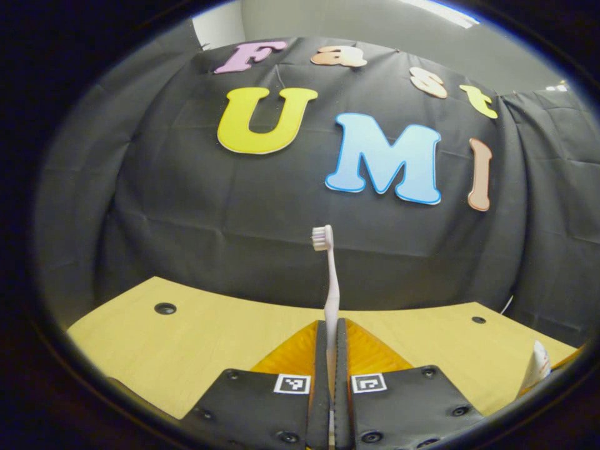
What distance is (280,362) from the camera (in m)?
0.070

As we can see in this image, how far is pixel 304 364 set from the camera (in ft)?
0.220

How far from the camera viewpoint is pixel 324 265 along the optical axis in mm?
549

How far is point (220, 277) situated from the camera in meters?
0.539

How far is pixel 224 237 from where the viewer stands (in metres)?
0.531

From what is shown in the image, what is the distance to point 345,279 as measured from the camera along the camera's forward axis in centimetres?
52.7

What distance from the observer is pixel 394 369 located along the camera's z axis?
5.6 cm

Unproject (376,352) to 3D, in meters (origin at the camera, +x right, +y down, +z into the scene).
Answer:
(0.034, 0.069, 0.071)

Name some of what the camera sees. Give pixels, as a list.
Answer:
- toothbrush [332,302]

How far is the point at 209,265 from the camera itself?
536 millimetres

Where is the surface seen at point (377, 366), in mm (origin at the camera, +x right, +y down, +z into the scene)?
(31, 69, 60)
